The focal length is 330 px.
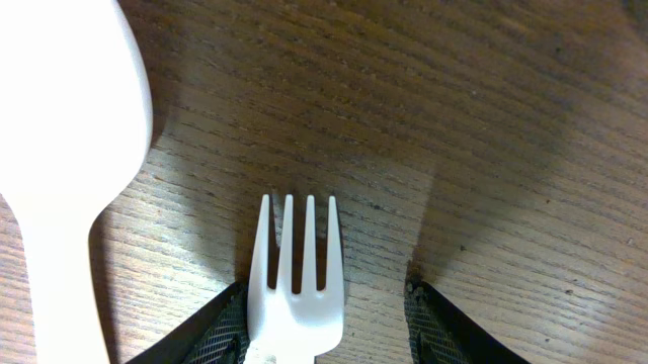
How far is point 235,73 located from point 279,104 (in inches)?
0.41

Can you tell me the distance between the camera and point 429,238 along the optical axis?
0.282 feet

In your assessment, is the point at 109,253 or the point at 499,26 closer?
the point at 499,26

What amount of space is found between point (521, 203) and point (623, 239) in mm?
33

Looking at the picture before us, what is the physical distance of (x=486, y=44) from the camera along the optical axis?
0.062 meters

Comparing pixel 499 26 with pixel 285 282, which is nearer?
pixel 499 26

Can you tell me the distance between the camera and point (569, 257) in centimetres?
9.0

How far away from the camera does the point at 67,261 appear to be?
3.14 inches

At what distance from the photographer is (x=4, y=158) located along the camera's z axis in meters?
0.064

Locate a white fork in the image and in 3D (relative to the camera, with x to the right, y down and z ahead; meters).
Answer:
[296, 320], at (-0.008, 0.036, 0.085)

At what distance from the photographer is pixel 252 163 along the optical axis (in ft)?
0.243

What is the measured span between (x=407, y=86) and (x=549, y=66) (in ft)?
0.092

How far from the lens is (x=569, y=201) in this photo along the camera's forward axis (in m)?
0.081

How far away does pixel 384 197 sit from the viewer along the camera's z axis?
79 mm

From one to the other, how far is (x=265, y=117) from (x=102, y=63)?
1.17 inches

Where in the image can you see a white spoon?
[61,152]

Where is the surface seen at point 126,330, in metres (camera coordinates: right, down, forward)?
(-0.064, 0.047, 0.103)

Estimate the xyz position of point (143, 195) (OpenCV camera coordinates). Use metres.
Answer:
(-0.044, 0.003, 0.078)
